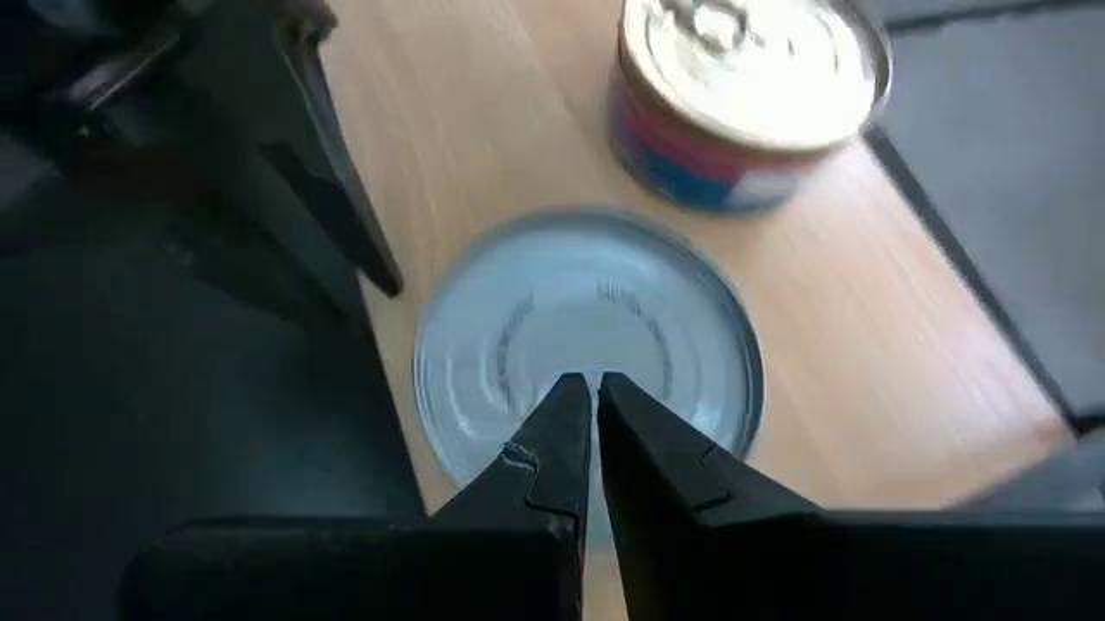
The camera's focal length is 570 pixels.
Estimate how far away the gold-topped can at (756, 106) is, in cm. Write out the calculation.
Physical size ≈ 8.1 cm
Edge pixels: (612, 106), (881, 106)
Size in pixels = 881 - 612 = 269 px
Depth = focal length · physical size / size in pixels = 570 · 8.1 / 269 = 17.2 cm
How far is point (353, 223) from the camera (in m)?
0.145
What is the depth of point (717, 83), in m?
0.166
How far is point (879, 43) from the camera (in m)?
0.175
